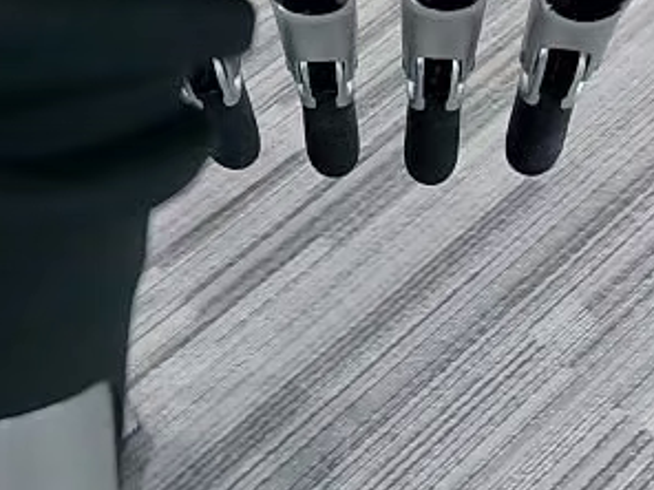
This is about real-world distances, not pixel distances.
Let me check the distance from pixel (319,243) to pixel (281,402). Reply in plain English.
Straight-line distance, pixel (319,243) to pixel (281,402): 6.3 inches.
How far away does pixel (173,396) sit from the point where this was shot? Reply in plain English.
Measured from the camera, pixel (173,396) is 23.1 inches away.
How far into the scene is pixel (122,334), counting from the camera? Reply in plain English.
The distance between the lens and pixel (122,334) is 2.8 inches.
Give me the range from the camera to pixel (281,402). Reply in plain English.
In camera coordinates, pixel (281,402) has a depth of 21.9 inches.
Could you check if pixel (591,325) is closer to the camera than 40 inches? Reply YES or NO.
YES.
How far back from the lens is pixel (584,327)? Reply in plain English.
Along the camera's viewing axis, pixel (584,327) is 21.1 inches out.
Any idea how far pixel (122,334) is from pixel (584,327)? Reply in plain English.
In the real scene, pixel (122,334) and pixel (584,327) are separated by 20.5 inches, point to point.
